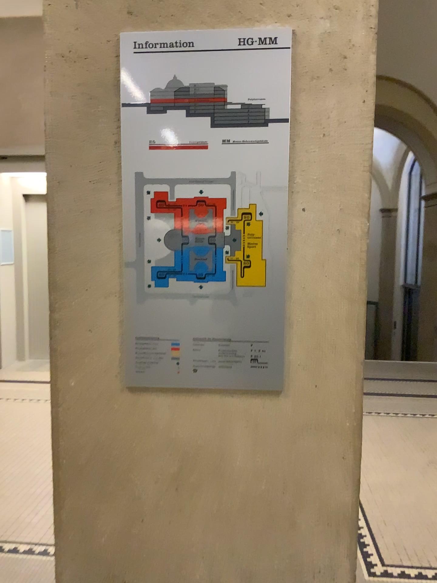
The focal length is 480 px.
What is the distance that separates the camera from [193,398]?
128 centimetres

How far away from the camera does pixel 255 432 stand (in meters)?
1.27

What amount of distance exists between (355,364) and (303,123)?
0.62 m

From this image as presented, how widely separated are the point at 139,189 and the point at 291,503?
911 millimetres

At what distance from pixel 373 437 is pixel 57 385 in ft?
10.7

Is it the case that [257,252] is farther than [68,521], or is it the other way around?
[68,521]

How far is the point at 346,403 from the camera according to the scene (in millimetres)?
1246

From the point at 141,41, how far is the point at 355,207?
2.20ft

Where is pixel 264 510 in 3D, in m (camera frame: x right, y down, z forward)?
(0.12, 0.60, 1.29)

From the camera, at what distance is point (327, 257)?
122 cm

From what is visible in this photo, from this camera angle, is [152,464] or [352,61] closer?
[352,61]

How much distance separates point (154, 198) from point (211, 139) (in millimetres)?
205

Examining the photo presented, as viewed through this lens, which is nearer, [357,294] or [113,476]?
[357,294]

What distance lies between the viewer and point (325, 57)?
1182mm

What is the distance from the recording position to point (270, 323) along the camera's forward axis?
124 centimetres

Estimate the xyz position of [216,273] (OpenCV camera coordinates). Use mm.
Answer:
(-3, -30, 1243)

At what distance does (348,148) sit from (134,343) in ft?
2.41

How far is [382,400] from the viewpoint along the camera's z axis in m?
4.80

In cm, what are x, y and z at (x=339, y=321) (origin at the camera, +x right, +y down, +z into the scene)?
(31, 9, 124)

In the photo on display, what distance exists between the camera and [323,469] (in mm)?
1261

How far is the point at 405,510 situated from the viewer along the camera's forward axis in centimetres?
286
